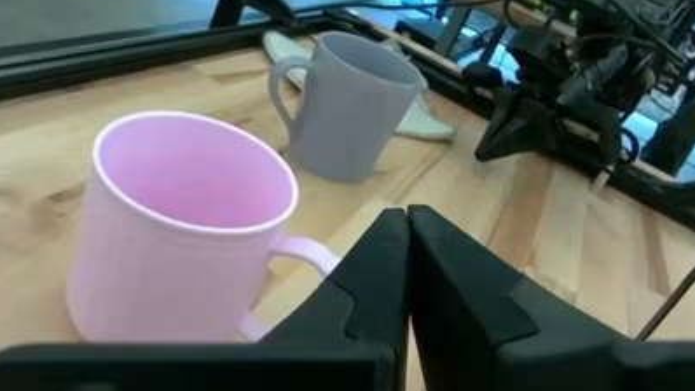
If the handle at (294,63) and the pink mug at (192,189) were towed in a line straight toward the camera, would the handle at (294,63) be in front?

No.

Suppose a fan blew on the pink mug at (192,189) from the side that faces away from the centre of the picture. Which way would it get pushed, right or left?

Right.

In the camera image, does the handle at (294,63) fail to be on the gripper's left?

No.

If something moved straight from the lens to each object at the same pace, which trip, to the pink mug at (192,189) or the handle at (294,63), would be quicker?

The pink mug.

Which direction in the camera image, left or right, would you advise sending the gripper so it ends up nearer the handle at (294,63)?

Left.

